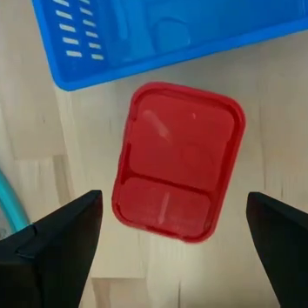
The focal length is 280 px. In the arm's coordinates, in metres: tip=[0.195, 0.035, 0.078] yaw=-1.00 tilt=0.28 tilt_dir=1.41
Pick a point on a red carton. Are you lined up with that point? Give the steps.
Red carton: pixel (178, 159)
Where the gripper would land: (176, 195)
Gap right in the picture: about 0.001 m
Gap up in the picture: about 0.016 m
Picture right, in the arm's axes = (cos(yaw), sin(yaw)) = (cos(-1.00), sin(-1.00)) = (0.540, -0.841)
Picture up, in the arm's axes = (-sin(yaw), cos(yaw)) = (0.841, 0.540)
Move = gap right * picture right + gap up * picture up = 0.001 * (0.540, -0.841) + 0.016 * (0.841, 0.540) = (0.014, 0.008) m
Goal = tip + move = (0.195, 0.035) + (0.014, 0.008) = (0.209, 0.043) m
Distance to move = sqrt(0.014^2 + 0.008^2) = 0.016 m
Lined up (within 0.02 m)? 0.016 < 0.02, so yes
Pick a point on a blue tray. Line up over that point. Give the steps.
Blue tray: pixel (215, 30)
Where the gripper would land: (176, 195)
Gap right in the picture: about 0.015 m
Gap up in the picture: about 0.085 m
Picture right, in the arm's axes = (cos(yaw), sin(yaw)) = (cos(-1.00), sin(-1.00)) = (0.540, -0.841)
Picture up, in the arm's axes = (-sin(yaw), cos(yaw)) = (0.841, 0.540)
Move = gap right * picture right + gap up * picture up = 0.015 * (0.540, -0.841) + 0.085 * (0.841, 0.540) = (0.080, 0.033) m
Goal = tip + move = (0.195, 0.035) + (0.080, 0.033) = (0.275, 0.068) m
Distance to move = sqrt(0.080^2 + 0.033^2) = 0.087 m
Lined up already (within 0.02 m)? 0.087 >= 0.02, so no
